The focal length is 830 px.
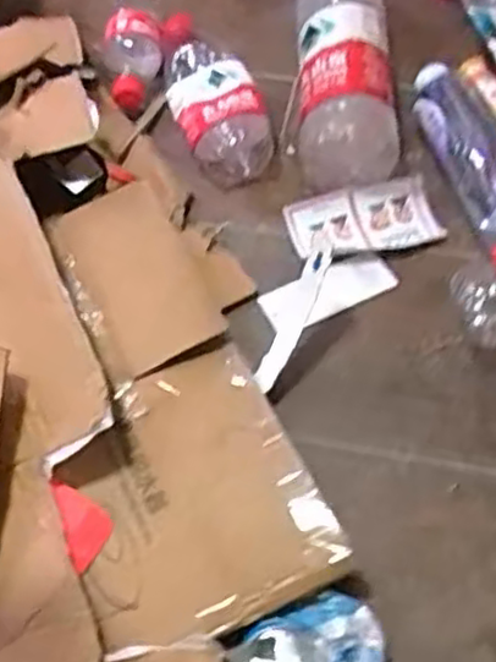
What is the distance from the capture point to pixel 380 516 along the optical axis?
633mm

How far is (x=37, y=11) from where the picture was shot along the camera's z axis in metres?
0.978

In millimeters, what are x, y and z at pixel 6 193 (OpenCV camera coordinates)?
(-198, -112, 669)

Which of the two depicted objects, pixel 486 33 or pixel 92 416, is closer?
pixel 92 416

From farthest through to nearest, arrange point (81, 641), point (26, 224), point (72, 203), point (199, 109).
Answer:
point (199, 109) > point (72, 203) > point (26, 224) > point (81, 641)

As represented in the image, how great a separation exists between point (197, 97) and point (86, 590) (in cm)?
50.9

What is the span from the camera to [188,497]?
24.23 inches

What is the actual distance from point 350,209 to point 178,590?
1.273ft

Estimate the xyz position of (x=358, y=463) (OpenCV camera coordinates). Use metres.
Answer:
(0.087, 0.105, 0.662)

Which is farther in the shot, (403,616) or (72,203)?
(72,203)

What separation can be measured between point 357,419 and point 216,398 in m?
0.118

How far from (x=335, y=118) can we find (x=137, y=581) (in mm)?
434

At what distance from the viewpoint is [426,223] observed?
30.50 inches

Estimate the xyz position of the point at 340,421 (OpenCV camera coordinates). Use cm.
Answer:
(7.4, 7.4, 68.1)

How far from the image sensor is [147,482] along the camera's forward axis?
622 mm

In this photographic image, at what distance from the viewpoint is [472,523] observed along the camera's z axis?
62.9cm

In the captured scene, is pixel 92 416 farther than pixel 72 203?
No

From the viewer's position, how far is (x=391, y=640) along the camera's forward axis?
58.4cm

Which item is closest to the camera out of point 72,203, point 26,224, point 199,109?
point 26,224

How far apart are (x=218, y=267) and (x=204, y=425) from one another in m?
0.178

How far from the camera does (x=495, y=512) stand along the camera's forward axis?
0.635 metres

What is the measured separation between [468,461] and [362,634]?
0.541 ft

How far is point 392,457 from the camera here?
26.09 inches
